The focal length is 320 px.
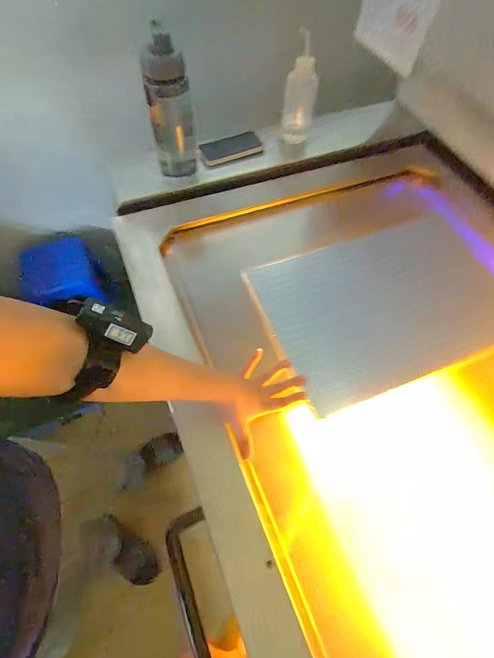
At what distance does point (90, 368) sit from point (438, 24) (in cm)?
92.5

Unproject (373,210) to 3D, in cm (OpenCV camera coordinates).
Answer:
(35.3, -33.0, 88.9)

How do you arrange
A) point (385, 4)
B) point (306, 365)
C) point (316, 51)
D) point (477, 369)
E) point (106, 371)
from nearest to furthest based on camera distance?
point (106, 371)
point (385, 4)
point (316, 51)
point (477, 369)
point (306, 365)

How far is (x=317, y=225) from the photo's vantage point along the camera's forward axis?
2.926ft

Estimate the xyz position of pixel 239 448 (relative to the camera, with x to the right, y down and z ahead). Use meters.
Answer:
(-0.012, 0.187, 0.503)

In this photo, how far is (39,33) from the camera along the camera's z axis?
1.832ft

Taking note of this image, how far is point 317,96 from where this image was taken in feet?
2.606

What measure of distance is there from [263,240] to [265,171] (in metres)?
0.186

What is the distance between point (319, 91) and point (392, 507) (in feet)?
3.329

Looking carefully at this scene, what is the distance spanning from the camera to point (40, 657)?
469 mm

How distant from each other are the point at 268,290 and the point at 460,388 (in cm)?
56.2

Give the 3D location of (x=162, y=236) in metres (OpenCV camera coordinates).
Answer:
(-0.184, -0.202, 0.699)

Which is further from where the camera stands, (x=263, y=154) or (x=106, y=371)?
(x=263, y=154)

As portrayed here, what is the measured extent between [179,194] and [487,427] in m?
0.931

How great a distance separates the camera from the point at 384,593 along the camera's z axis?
652mm

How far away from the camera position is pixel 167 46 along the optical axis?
54.3cm

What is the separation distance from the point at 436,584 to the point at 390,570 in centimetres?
8.5

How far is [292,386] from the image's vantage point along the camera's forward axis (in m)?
0.554

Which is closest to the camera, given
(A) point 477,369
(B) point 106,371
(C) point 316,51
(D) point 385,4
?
(B) point 106,371

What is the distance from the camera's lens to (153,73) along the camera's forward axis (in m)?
0.573

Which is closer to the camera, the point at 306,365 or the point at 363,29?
the point at 363,29

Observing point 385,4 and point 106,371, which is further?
point 385,4

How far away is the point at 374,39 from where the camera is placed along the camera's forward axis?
685mm
